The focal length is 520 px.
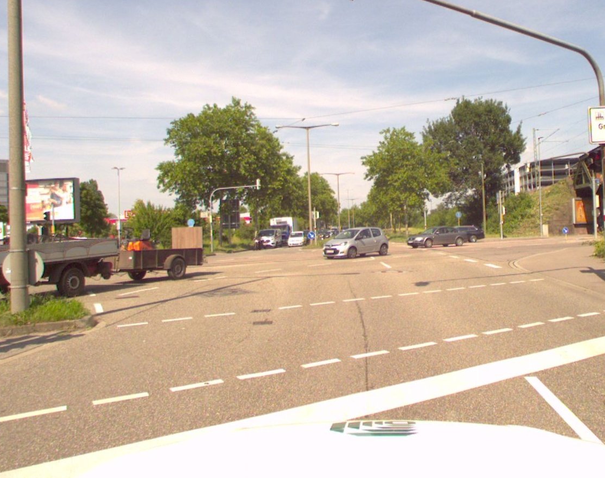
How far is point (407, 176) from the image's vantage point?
55.2 meters

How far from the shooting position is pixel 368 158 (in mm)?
59104

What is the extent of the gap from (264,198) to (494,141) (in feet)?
108

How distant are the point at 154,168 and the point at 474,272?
37.1 meters

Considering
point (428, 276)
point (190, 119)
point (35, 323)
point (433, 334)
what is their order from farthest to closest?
point (190, 119) → point (428, 276) → point (35, 323) → point (433, 334)

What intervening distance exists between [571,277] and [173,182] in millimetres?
38098

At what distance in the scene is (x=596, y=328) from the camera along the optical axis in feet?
22.6

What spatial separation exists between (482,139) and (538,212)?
55.3 feet

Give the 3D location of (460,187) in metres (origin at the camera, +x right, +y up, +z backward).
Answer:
(19.58, 6.19, -62.09)

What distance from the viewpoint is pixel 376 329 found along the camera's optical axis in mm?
7532

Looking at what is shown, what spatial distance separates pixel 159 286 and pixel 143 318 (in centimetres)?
575

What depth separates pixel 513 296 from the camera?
10196mm

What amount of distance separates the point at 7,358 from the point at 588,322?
779 centimetres

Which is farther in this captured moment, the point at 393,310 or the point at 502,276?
the point at 502,276

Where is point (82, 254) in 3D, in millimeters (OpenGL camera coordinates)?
(-5218, -354, -13509)

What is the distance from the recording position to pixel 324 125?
44.3 m

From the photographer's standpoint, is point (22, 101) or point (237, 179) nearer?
point (22, 101)

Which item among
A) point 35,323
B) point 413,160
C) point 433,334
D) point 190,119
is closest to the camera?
point 433,334

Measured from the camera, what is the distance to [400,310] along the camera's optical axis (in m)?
9.06

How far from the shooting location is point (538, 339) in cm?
643

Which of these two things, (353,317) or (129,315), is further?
(129,315)

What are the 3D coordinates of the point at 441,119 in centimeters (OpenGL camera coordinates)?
(1761, 1462, -6334)

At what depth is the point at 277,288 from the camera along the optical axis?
1322 cm
